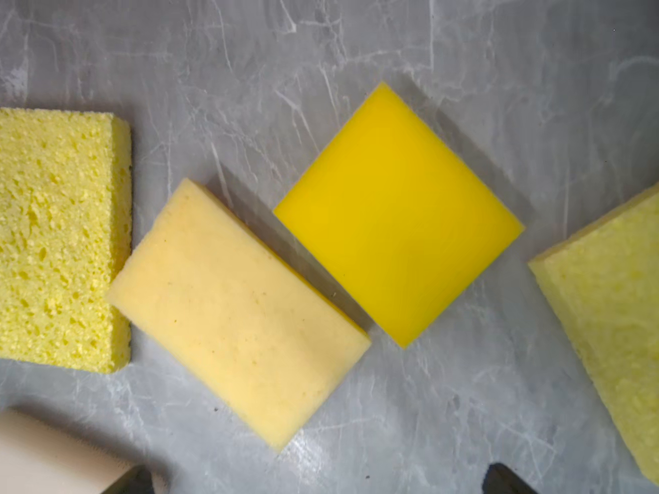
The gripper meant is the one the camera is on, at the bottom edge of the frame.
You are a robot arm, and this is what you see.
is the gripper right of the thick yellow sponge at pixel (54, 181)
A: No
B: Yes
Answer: B
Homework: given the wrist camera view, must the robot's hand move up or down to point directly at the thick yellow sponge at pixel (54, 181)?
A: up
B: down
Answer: A
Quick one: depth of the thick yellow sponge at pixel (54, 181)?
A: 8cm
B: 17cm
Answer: B
